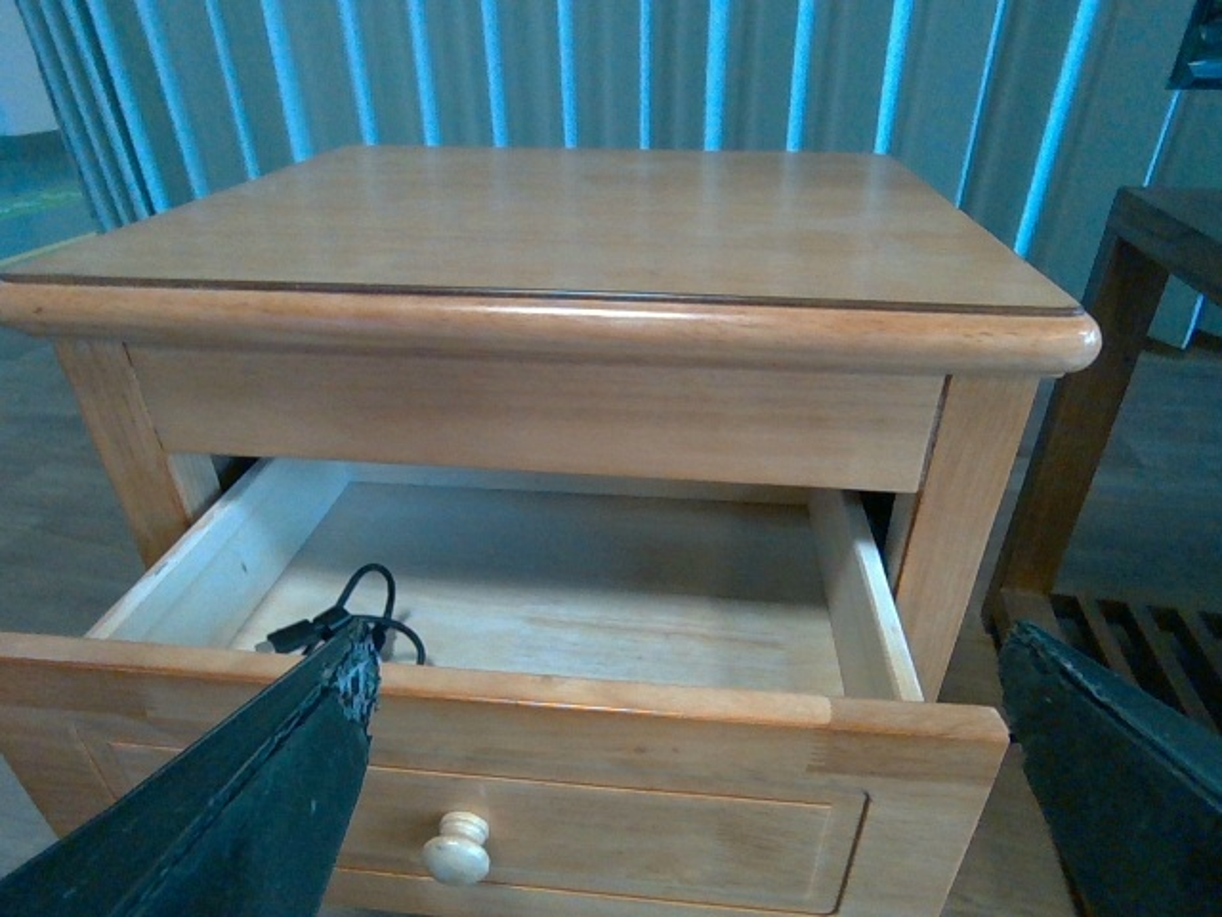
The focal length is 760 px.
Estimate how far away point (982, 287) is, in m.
0.319
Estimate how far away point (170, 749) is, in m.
0.284
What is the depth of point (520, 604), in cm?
44.7
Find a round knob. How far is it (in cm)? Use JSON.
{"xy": [455, 849], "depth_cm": 27.0}
